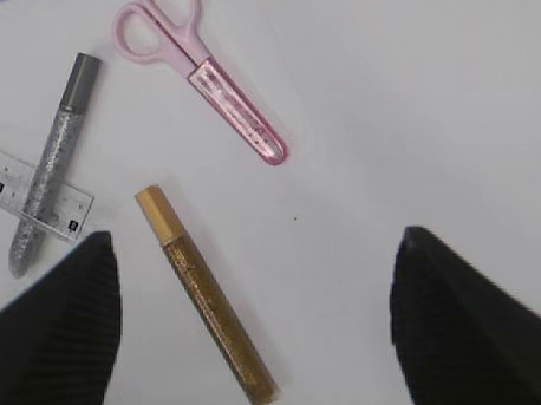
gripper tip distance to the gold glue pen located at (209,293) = 20 centimetres
